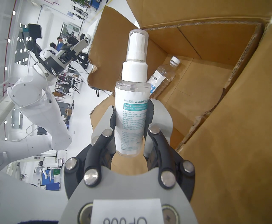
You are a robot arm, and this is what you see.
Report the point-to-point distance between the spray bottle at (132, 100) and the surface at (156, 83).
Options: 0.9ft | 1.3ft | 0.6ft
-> 0.9ft
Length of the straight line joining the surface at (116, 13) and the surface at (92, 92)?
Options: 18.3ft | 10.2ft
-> 10.2ft
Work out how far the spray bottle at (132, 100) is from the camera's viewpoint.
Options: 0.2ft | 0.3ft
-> 0.3ft
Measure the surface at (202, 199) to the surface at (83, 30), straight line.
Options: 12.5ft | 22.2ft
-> 22.2ft
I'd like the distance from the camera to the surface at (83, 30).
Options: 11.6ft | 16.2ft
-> 16.2ft
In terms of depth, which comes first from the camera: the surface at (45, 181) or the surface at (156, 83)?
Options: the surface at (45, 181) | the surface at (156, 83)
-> the surface at (156, 83)
